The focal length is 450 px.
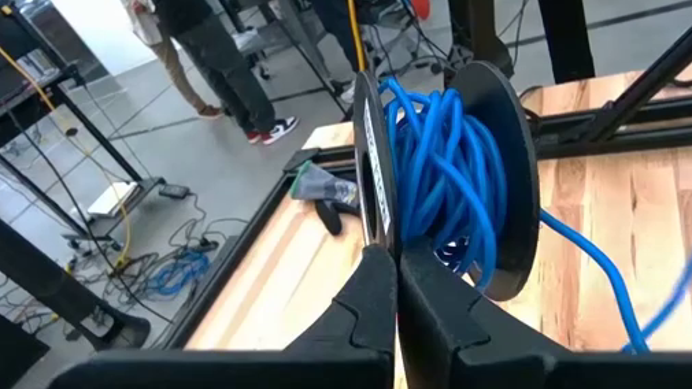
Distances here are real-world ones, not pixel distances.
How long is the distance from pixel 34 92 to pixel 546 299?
2.778 metres

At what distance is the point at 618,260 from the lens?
1.480 ft

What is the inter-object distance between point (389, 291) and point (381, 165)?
4.6cm

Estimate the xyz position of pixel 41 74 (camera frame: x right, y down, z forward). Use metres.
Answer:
(-1.657, -0.653, 2.398)

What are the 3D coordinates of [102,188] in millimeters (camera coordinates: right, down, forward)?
(-1731, -44, 3145)

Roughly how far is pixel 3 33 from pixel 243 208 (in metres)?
1.498

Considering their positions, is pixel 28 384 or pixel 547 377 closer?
pixel 547 377

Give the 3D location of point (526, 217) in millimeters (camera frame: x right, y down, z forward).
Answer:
(49, 6, 119)

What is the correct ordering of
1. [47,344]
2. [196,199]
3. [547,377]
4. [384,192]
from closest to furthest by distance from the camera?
[547,377] < [384,192] < [47,344] < [196,199]

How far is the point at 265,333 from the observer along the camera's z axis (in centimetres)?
59.0

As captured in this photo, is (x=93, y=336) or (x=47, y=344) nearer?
(x=93, y=336)

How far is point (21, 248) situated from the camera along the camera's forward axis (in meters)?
1.733

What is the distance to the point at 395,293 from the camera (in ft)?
0.263

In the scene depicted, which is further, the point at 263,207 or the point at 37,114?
the point at 37,114

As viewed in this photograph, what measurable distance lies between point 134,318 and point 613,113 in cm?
212.0

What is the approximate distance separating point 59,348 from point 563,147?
8.350 feet

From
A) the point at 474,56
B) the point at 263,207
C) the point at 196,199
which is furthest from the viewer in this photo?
the point at 196,199

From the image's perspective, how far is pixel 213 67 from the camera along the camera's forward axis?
268.5cm

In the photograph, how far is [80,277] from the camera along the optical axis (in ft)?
8.719

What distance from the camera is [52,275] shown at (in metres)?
1.834

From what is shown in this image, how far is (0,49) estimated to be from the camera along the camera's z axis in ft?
7.369

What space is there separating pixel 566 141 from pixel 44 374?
2514 mm

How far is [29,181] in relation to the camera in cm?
268.0
